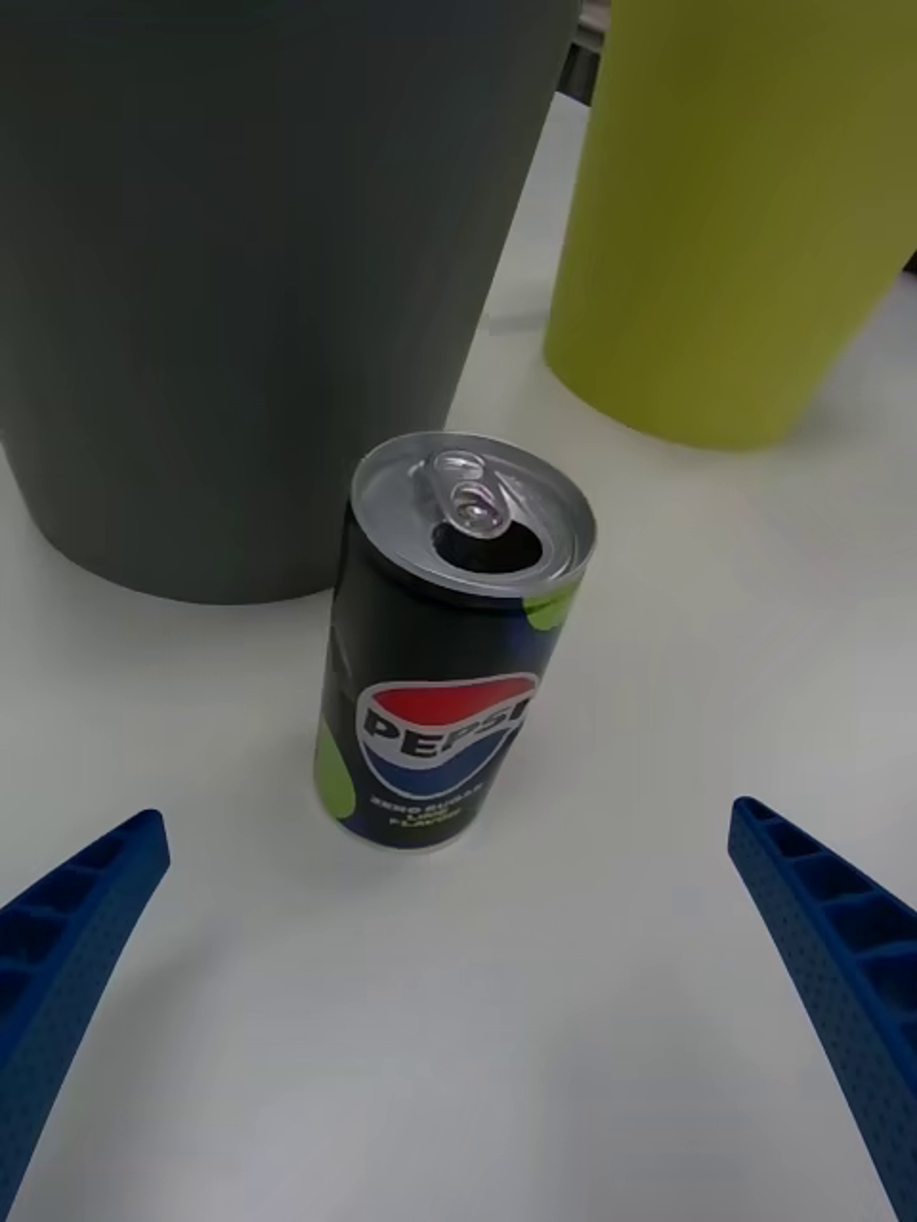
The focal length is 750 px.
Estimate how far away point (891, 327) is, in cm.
62.5
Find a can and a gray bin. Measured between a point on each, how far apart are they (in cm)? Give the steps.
Can: at (449, 592), depth: about 14.1 cm
Gray bin: at (209, 277), depth: about 18.0 cm
Offset in the image plane: about 9.7 cm
Depth offset = 18.0 - 14.1 = 3.9 cm
Distance = sqrt(offset in the image plane^2 + depth offset^2) = sqrt(9.7^2 + 3.9^2) = 10.5 cm
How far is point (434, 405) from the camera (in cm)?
25.3
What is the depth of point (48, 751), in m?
0.212
